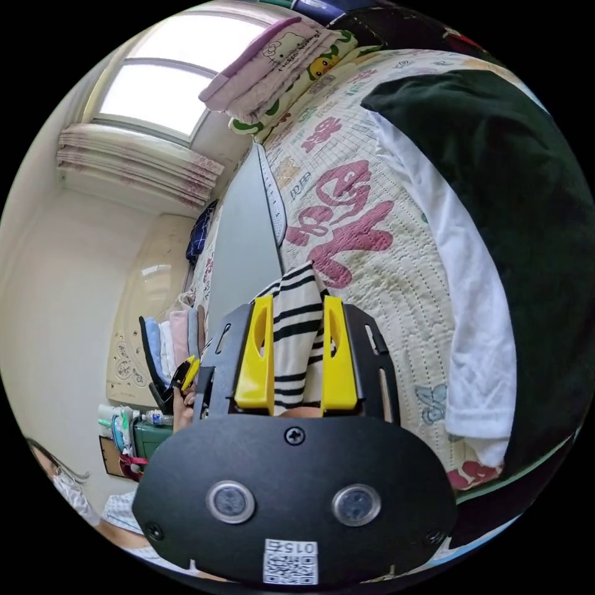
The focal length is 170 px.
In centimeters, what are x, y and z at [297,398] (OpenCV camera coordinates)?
(0.5, 12.6, 20.8)

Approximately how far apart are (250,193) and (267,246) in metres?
0.43

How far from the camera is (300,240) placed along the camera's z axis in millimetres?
321

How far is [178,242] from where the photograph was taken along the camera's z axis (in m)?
1.69

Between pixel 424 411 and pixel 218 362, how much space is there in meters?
0.18

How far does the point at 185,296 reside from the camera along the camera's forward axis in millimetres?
1103

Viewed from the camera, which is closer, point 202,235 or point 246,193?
point 246,193

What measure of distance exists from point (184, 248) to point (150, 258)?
405 mm

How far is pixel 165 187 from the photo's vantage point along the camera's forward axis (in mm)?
1364

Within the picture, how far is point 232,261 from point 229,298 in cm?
14.2

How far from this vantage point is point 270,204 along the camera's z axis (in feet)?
1.47

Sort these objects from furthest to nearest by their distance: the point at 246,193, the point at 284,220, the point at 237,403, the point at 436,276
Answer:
the point at 246,193 > the point at 284,220 > the point at 436,276 > the point at 237,403

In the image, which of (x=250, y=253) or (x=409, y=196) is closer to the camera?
(x=409, y=196)

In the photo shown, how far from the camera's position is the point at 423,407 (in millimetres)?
121

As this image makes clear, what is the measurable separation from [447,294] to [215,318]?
646 millimetres

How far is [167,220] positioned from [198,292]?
5.093 ft

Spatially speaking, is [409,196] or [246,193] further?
[246,193]

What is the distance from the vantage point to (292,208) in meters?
0.36

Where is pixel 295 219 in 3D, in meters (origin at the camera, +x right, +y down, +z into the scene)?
(0.002, -0.177, 0.348)

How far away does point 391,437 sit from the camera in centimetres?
4.1

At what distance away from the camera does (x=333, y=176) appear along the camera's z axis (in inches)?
10.96

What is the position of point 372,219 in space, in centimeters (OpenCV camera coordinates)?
(10.5, -11.1, 20.6)

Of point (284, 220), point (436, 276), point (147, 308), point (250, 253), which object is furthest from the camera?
point (147, 308)
